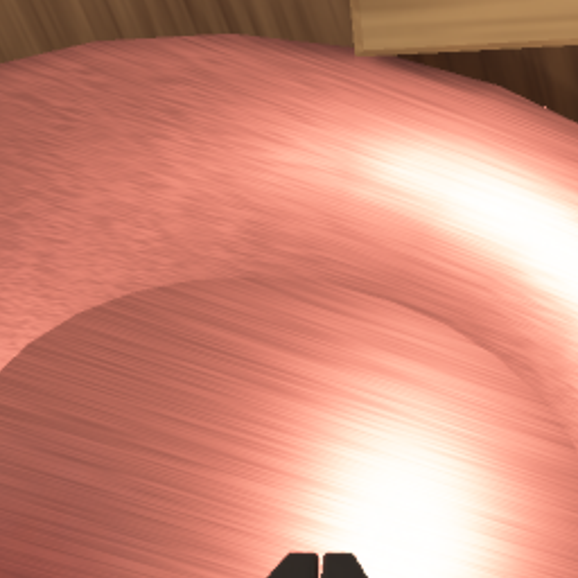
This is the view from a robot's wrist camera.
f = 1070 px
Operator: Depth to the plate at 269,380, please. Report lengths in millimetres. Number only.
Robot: 235
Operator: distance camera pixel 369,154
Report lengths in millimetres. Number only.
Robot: 193
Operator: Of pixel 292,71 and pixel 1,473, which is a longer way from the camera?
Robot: pixel 1,473
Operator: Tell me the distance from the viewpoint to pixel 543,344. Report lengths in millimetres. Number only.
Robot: 218
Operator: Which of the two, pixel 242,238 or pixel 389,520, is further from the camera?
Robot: pixel 389,520
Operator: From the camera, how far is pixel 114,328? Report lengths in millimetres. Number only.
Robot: 233
